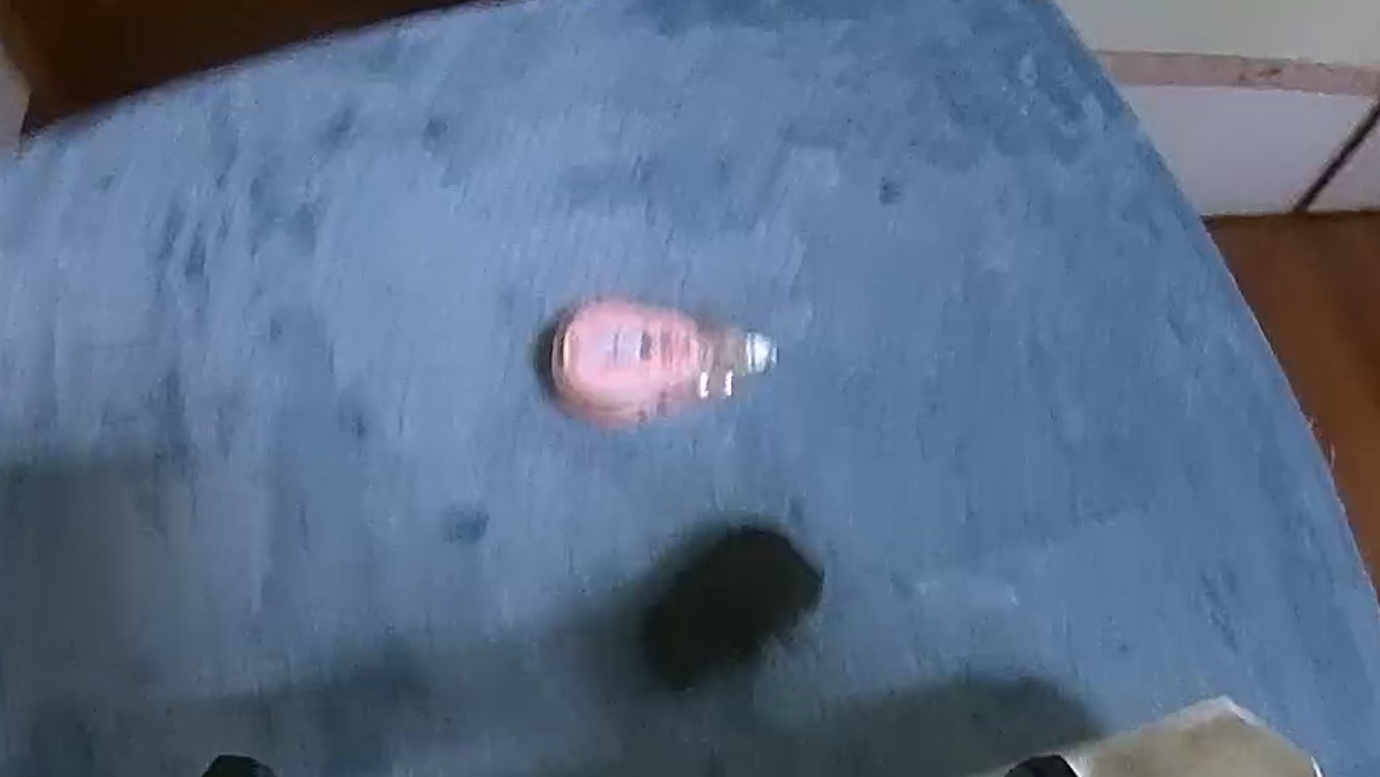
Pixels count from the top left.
breadth of the pink tape dispenser at (623, 359): 42 mm
length (the pink tape dispenser at (623, 359)): 68 mm
